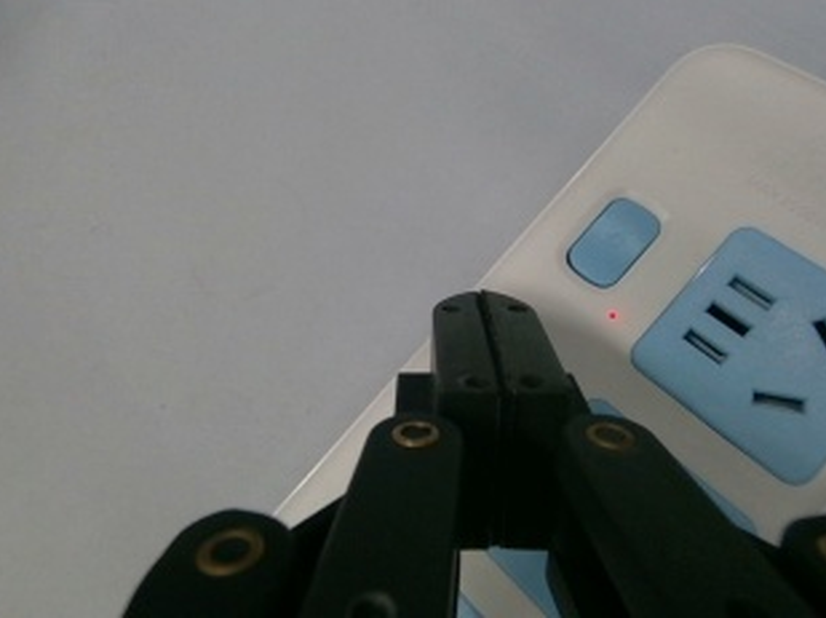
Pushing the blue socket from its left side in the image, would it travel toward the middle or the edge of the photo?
the edge
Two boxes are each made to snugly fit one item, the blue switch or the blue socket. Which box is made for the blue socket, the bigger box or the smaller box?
the bigger box
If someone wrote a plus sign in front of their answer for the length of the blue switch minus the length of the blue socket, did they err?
yes
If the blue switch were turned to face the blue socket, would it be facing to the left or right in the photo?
right
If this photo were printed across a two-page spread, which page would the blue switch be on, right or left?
right
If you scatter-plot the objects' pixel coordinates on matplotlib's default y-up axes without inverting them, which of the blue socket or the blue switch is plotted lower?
the blue switch
